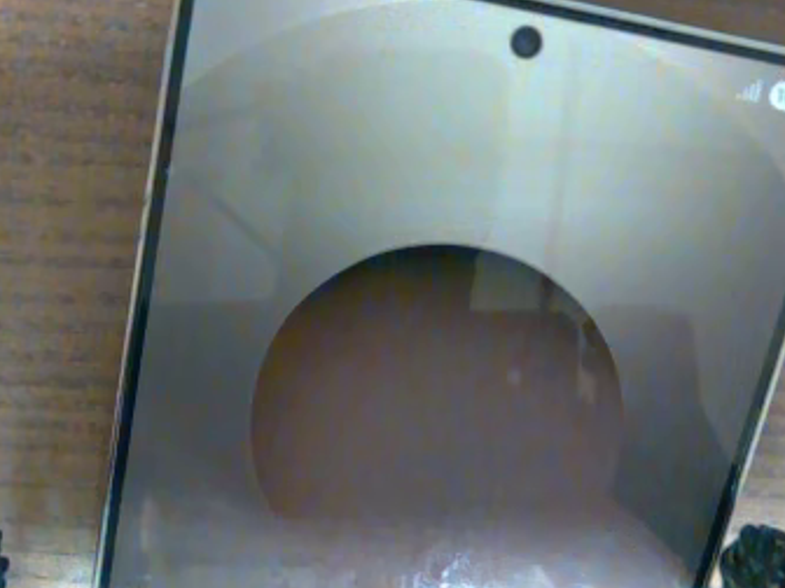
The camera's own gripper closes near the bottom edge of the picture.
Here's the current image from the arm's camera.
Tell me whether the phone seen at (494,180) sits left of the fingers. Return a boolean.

False

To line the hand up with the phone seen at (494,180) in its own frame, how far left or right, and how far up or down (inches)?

0.7 to the right; 1.7 up

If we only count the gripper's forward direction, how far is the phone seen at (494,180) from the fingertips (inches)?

0.8

